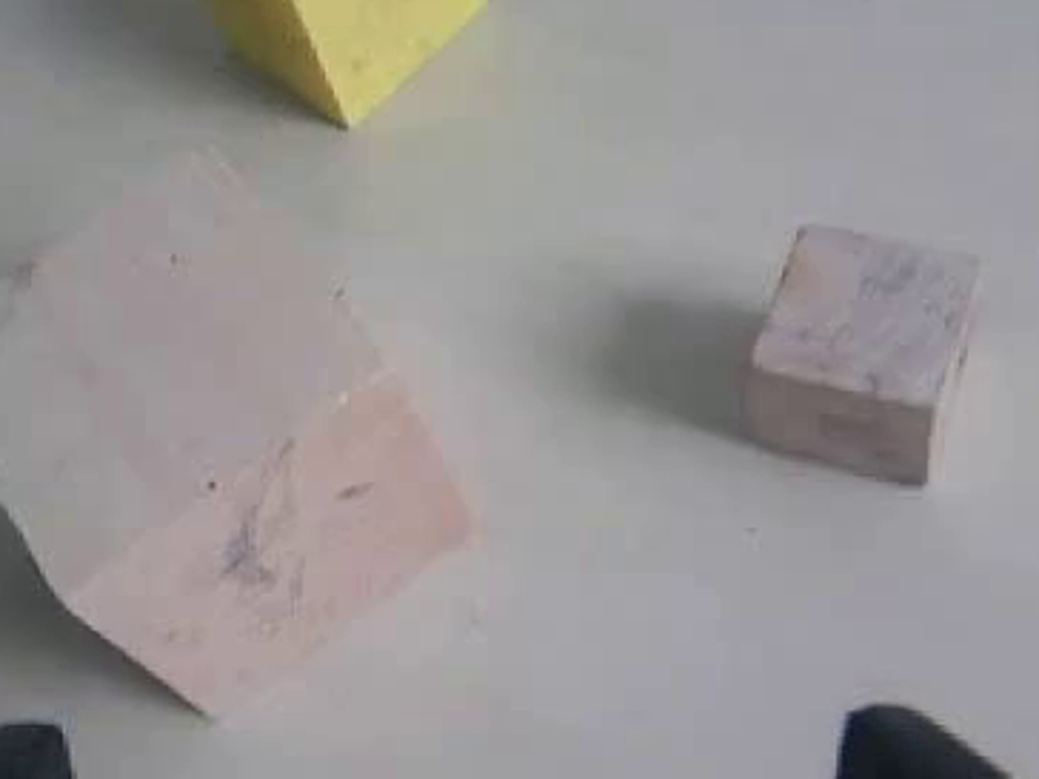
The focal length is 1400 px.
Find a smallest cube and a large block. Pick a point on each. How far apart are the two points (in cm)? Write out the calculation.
Smallest cube: at (863, 340), depth ≈ 29.4 cm
Large block: at (204, 452), depth ≈ 27.0 cm
Offset across the image ≈ 13.6 cm
Depth offset = 29.4 - 27.0 = 2.4 cm
Straight-line distance = √(offset across the image² + depth offset²) = √(13.6² + 2.4²) = 13.8 cm
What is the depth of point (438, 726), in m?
0.318
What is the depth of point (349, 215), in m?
0.399
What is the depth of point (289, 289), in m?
0.286
